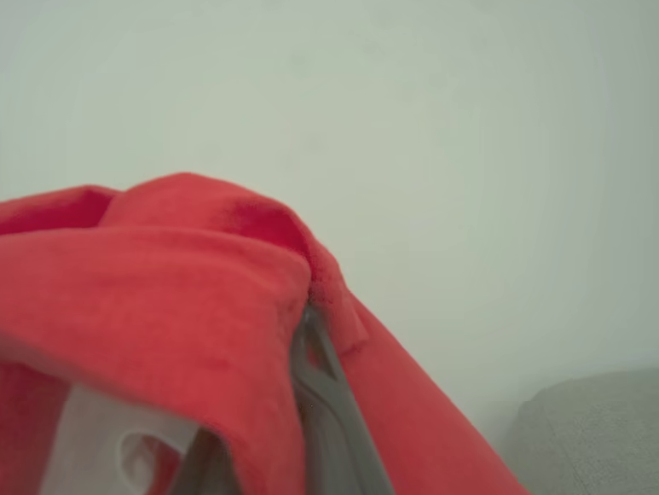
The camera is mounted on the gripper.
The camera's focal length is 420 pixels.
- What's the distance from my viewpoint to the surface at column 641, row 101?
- Seen from the camera, the surface at column 641, row 101 lies at a depth of 45.8 cm.
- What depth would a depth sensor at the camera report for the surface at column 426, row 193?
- In this image, the depth of the surface at column 426, row 193 is roughly 51.7 cm.
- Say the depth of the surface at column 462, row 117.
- Seen from the camera, the surface at column 462, row 117 lies at a depth of 49.2 cm.
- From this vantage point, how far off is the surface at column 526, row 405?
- The distance between the lens and the surface at column 526, row 405 is 48.2 cm.
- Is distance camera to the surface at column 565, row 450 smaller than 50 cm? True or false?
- True.
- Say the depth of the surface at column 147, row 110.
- The range from the camera to the surface at column 147, row 110 is 54.5 cm.
